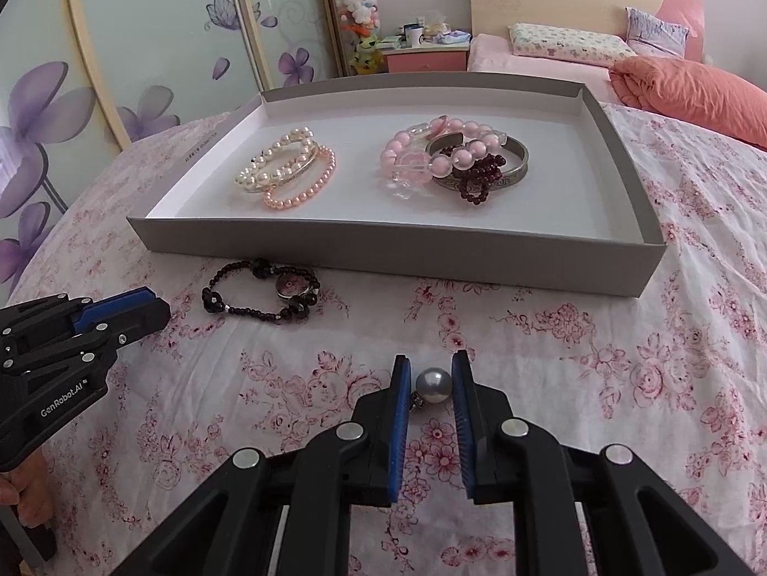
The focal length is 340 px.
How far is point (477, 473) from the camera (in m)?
0.066
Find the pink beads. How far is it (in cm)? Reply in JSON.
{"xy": [440, 166], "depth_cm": 18.2}
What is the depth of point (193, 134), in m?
0.347
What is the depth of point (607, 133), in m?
0.192
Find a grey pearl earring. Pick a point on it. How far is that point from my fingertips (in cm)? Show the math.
Where the fingertips would meet: pixel (433, 373), depth ~ 12.9 cm
Grey pearl earring: pixel (434, 382), depth ~ 11.7 cm
Ahead = object depth - fingertip depth = 11.7 - 12.9 = -1.2 cm
Right of the fingertips ~ 0.0 cm
Down from the fingertips ~ 0.0 cm
Straight-line distance = sqrt(ahead**2 + right**2 + down**2) = sqrt((-1.2)**2 + 0.0**2 + 0.0**2) = 1.2 cm
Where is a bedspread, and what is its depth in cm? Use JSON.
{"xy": [709, 363], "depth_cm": 11.3}
